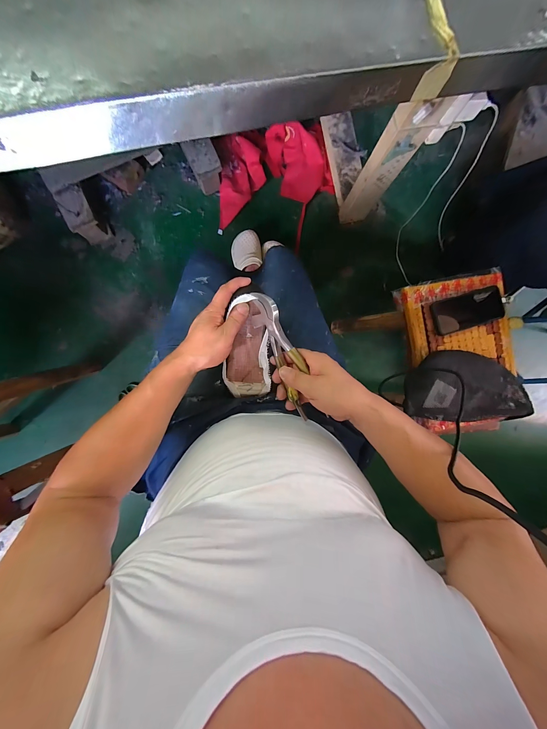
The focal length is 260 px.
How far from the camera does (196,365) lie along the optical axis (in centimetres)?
33.8

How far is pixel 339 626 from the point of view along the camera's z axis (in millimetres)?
180

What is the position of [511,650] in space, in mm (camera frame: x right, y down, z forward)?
(168, 202, 180)

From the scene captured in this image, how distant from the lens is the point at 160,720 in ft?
0.437

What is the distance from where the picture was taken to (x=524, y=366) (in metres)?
1.107

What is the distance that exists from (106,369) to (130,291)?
0.298m

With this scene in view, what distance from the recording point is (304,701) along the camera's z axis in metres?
0.145

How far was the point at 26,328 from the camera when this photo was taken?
924mm

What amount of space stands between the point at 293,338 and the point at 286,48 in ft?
1.286

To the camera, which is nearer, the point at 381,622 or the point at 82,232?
the point at 381,622

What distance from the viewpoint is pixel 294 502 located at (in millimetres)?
279

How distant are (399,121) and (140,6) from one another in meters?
0.528

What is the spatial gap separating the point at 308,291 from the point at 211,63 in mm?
346

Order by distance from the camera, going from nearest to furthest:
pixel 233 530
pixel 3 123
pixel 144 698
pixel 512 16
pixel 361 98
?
pixel 144 698 < pixel 233 530 < pixel 3 123 < pixel 361 98 < pixel 512 16

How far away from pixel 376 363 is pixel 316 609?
0.922 m

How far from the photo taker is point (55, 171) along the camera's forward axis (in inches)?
30.49

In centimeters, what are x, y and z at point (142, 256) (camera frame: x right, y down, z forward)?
(-47.8, -39.6, 93.2)

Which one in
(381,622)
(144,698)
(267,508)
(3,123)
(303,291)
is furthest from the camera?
(303,291)

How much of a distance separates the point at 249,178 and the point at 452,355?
2.933ft

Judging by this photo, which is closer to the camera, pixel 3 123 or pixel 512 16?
pixel 3 123

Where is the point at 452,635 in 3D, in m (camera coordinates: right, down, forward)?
(0.129, 0.194, 0.183)

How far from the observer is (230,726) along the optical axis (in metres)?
0.135

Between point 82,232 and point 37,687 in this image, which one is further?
point 82,232
